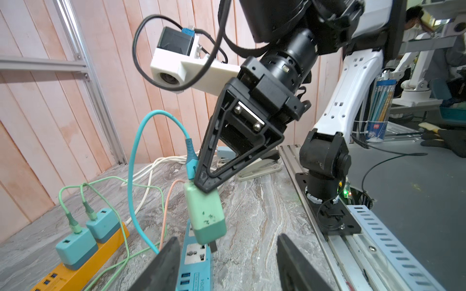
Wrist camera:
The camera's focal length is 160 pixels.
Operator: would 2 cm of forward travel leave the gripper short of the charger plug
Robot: Yes
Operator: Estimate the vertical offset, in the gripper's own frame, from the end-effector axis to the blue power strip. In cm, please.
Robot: 17.4 down
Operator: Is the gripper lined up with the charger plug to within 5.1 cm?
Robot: Yes
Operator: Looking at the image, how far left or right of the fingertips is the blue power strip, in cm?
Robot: 5.1 to the left
